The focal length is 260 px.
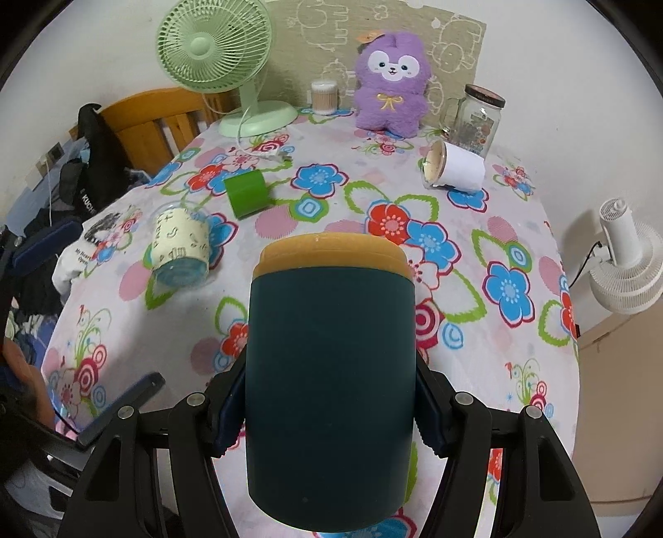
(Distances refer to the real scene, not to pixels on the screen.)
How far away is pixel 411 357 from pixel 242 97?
0.549 meters

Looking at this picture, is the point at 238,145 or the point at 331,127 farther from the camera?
the point at 331,127

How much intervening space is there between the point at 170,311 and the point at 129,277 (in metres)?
0.099

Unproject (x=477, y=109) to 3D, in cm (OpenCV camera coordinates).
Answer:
(23.5, -27.6, 28.2)

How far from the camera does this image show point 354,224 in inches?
11.25

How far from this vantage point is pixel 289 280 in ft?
0.260

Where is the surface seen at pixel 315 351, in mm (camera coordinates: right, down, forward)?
(-4, 19, 71)

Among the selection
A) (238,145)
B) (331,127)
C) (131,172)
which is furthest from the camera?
(131,172)

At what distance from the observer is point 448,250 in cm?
26.7

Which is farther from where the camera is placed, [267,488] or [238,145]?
[238,145]

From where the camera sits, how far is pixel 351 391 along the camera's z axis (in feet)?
0.223

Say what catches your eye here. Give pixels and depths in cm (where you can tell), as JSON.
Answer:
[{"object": "flowered tablecloth", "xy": [477, 352], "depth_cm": 20.7}, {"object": "white fan", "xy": [626, 265]}]

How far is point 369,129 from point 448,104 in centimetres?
19.5

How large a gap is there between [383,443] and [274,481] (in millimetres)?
37

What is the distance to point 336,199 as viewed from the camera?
30.9 centimetres

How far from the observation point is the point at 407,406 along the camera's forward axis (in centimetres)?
7.6

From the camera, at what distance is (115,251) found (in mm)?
278

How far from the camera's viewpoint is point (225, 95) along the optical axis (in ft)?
1.524
